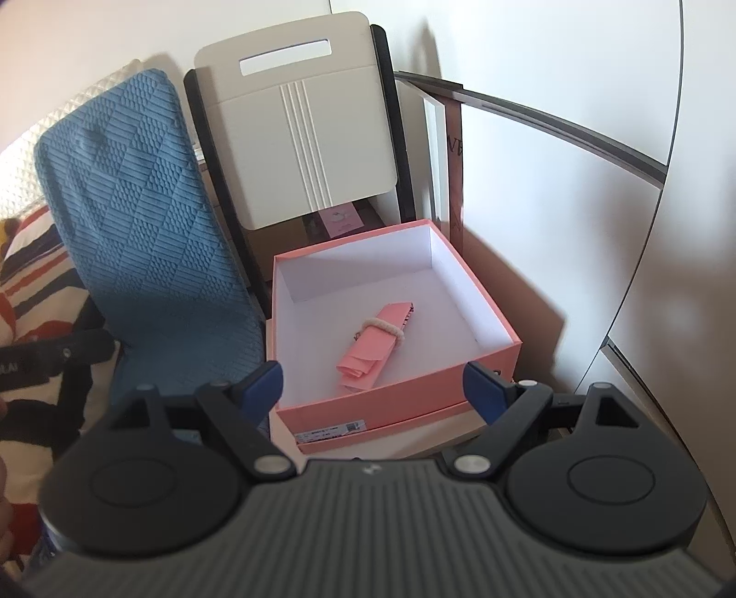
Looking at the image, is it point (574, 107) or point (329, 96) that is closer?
point (574, 107)

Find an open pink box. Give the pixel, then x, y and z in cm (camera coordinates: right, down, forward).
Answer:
(381, 409), at (0.9, 13.6, 38.1)

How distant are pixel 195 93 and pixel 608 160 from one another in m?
0.627

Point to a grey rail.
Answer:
(542,120)

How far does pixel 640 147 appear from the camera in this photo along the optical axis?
22.3 cm

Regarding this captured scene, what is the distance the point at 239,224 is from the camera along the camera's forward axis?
2.034 ft

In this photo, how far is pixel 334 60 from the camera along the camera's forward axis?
54.9cm

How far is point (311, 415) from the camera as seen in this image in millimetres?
358

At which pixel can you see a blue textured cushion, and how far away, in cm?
[138, 239], 53.8 cm

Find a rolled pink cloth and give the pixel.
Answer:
[374,343]

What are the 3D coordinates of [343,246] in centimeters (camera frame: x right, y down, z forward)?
(-5.5, -8.7, 62.9)

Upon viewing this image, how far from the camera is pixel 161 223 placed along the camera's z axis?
0.551m

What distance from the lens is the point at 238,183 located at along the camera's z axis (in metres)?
0.584

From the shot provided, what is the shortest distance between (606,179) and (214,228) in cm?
64.5

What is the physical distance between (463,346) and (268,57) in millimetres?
629

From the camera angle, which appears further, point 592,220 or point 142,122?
point 142,122

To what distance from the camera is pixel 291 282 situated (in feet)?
2.105

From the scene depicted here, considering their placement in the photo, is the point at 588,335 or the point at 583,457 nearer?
the point at 583,457

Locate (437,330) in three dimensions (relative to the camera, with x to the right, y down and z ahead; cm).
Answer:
(11.1, 6.6, 58.4)

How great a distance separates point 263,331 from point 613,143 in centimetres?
66.6

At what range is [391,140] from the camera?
673mm

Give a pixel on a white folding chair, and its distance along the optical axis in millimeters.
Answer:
(299, 138), 595 millimeters
